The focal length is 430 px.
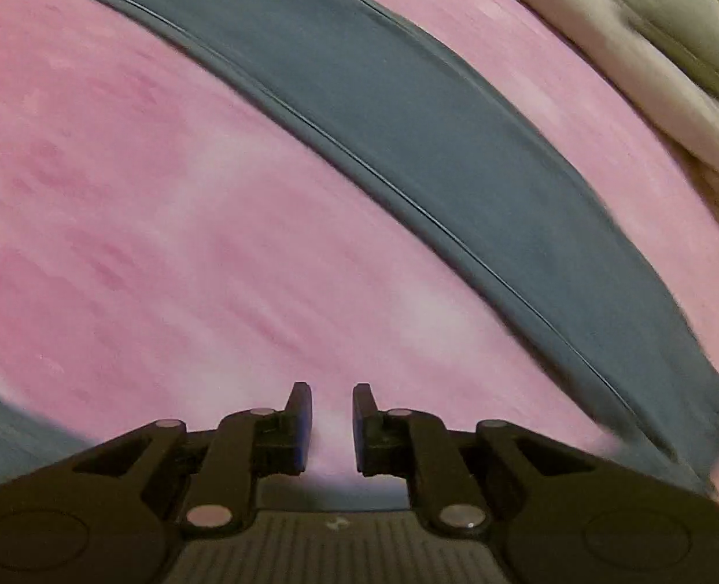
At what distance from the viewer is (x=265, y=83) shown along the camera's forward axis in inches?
8.86

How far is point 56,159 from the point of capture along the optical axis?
162mm

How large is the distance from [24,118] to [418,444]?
22.9cm

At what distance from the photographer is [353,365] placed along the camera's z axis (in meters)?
0.205

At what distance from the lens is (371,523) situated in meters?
0.061

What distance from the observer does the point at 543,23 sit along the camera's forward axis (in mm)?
442

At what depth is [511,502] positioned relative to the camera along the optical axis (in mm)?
70

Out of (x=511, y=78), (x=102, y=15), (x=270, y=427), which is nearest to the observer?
(x=270, y=427)

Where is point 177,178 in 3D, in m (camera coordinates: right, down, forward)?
(-0.087, -0.055, 0.190)

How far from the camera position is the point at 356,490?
0.185 meters

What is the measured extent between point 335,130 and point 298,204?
2.21 inches

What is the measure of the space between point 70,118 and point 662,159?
0.711 m

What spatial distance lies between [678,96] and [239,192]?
705 mm

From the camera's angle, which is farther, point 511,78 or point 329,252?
point 511,78

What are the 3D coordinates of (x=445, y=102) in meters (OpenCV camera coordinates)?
(0.065, -0.139, 0.292)

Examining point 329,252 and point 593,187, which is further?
point 593,187

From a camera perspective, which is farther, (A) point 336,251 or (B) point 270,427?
(A) point 336,251

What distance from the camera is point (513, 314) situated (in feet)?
0.857

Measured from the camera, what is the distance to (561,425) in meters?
0.265

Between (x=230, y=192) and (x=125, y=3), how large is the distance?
0.512 feet

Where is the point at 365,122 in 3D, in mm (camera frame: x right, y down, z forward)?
(5, -104, 250)

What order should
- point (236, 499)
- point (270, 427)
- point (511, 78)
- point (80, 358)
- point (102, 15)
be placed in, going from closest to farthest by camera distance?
1. point (236, 499)
2. point (270, 427)
3. point (80, 358)
4. point (102, 15)
5. point (511, 78)

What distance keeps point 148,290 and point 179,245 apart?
2.5 centimetres
